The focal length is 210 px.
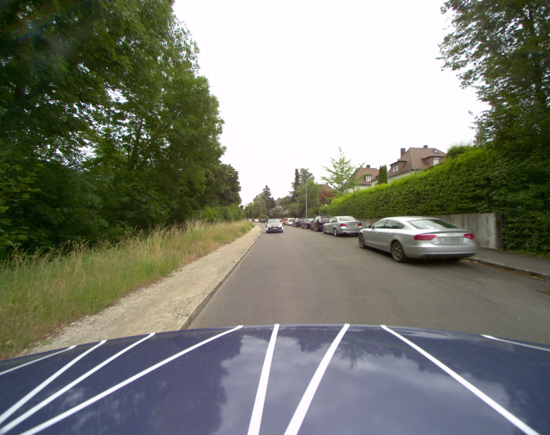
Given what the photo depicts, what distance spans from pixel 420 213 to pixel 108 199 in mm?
15497

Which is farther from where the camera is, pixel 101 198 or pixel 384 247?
pixel 101 198

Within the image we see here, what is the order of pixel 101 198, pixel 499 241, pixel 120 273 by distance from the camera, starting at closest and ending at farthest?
pixel 120 273, pixel 499 241, pixel 101 198

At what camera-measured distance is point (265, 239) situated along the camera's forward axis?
15.3 metres

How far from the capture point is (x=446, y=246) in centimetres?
517

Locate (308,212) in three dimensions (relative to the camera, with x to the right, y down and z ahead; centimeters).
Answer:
(674, -93, 4213)

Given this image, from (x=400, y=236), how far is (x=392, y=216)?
7936mm

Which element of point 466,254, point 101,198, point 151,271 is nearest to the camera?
point 151,271

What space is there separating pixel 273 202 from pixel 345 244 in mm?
67104

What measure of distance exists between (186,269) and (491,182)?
1054 cm

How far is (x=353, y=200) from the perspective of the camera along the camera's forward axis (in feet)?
64.9

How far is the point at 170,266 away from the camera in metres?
5.95

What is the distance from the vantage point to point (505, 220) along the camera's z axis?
6.78 m

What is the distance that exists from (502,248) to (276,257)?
775 centimetres

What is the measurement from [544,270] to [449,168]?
5.29m

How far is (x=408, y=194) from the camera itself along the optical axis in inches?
469

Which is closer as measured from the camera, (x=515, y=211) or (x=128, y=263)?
(x=128, y=263)

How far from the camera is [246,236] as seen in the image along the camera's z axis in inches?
677

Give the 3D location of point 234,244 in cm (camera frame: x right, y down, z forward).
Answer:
(-236, 158, 1210)

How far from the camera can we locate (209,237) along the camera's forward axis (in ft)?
29.9

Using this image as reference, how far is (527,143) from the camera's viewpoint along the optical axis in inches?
246

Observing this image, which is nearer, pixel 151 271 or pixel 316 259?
pixel 151 271

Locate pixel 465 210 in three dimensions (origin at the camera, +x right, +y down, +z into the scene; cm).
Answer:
(752, -29, 809)
